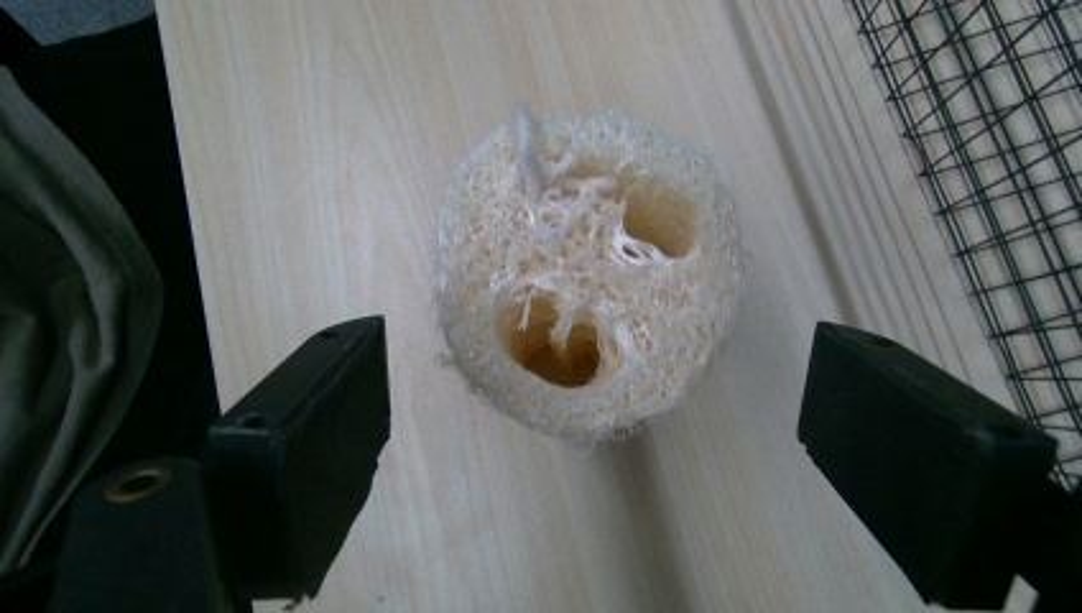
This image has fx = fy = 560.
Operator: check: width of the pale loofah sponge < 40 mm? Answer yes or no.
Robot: no
